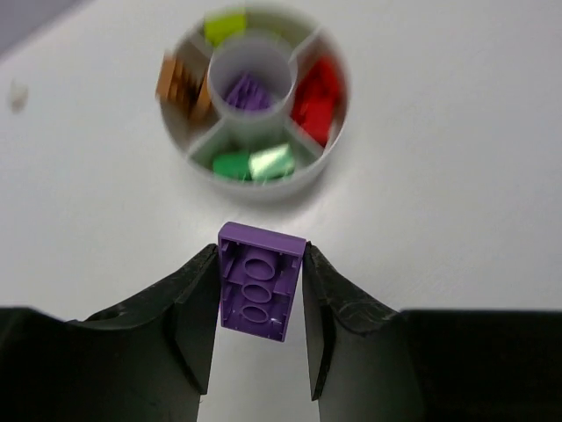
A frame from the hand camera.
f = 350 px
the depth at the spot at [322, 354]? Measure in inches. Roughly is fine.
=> 3
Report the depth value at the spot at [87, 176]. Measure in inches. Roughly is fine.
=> 14
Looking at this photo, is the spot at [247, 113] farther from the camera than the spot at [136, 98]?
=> No
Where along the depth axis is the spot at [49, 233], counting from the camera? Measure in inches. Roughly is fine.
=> 14
